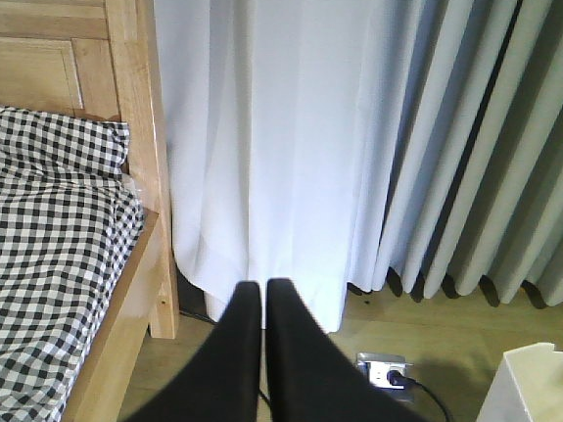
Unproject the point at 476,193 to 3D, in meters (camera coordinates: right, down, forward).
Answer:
(0.490, -0.045, 1.247)

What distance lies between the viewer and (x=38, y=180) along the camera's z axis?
787 millimetres

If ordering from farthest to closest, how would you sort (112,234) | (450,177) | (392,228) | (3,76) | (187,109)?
(392,228) > (450,177) > (187,109) > (3,76) > (112,234)

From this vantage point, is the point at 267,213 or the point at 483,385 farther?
the point at 483,385

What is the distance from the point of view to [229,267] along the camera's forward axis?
1.092m

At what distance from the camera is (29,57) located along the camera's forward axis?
2.682ft

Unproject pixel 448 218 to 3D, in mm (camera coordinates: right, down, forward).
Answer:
(410, 19, 1215)

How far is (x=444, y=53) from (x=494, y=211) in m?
0.440

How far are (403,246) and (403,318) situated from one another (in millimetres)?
200

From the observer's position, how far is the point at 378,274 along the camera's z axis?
1344 millimetres

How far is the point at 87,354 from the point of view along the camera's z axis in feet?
2.220

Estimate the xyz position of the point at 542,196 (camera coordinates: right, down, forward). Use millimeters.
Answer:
(625, -36, 1195)

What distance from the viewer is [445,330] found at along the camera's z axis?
1338mm

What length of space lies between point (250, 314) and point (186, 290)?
1.205 metres

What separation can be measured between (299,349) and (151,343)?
122.5 centimetres

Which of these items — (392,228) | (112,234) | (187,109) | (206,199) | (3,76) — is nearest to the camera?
(112,234)

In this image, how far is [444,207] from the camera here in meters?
1.238

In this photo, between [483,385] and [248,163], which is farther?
[483,385]

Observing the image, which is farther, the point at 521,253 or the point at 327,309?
the point at 521,253

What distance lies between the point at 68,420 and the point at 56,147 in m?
0.458

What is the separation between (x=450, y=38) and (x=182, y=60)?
527 millimetres

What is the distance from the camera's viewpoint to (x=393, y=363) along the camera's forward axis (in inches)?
47.16

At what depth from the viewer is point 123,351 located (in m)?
0.813
